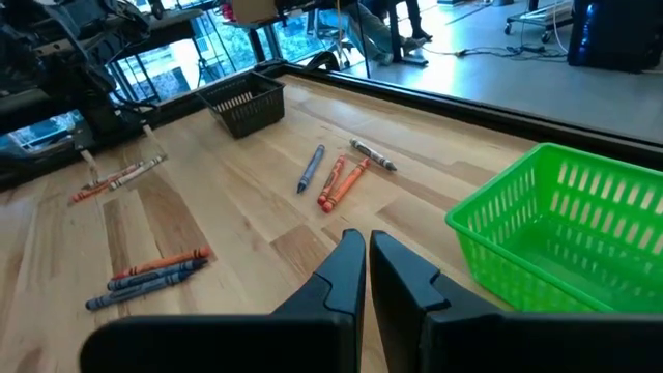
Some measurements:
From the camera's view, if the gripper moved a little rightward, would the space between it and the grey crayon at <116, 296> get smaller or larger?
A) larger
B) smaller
A
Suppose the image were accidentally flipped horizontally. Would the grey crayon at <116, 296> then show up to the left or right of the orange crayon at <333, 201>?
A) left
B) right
B
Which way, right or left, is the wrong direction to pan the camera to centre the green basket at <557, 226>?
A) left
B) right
A
